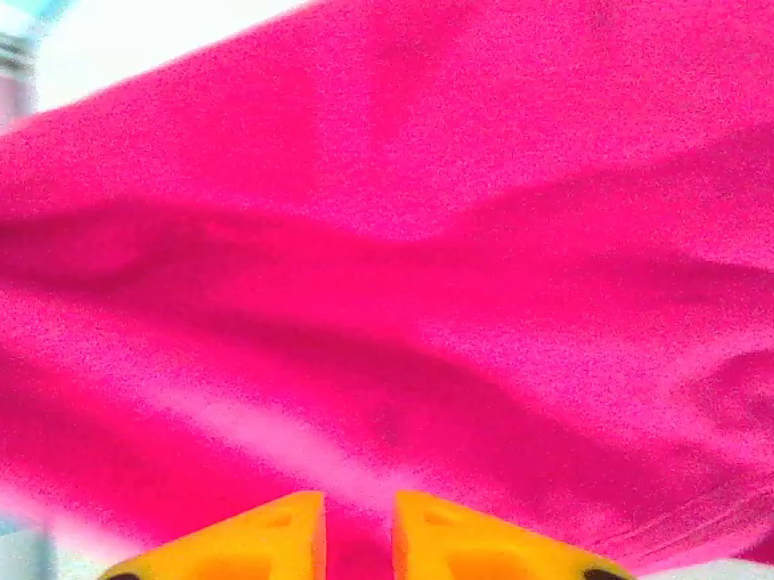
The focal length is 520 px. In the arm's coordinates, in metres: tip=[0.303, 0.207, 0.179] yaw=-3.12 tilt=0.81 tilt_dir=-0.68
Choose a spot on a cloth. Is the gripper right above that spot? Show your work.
Cloth: pixel (528, 358)
Going straight down, the gripper lands at: (568, 423)
Offset right in the picture ≈ -0.011 m
Offset up in the picture ≈ 0.024 m
Picture right, in the arm's axes = (cos(yaw), sin(yaw)) = (cos(-3.12), sin(-3.12)) = (-1.000, -0.022)
Picture up, in the arm's axes = (-sin(yaw), cos(yaw)) = (0.022, -1.000)
Move = offset right × picture right + offset up × picture up = -0.011 × (-1.000, -0.022) + 0.024 × (0.022, -1.000) = (0.012, -0.024) m
Target = tip + move = (0.303, 0.207) + (0.012, -0.024) = (0.315, 0.183) m
Distance to move = √(0.012² + (-0.024)²) = 0.027 m
Lined up (within 0.02 m)? 0.027 ≥ 0.02, so no
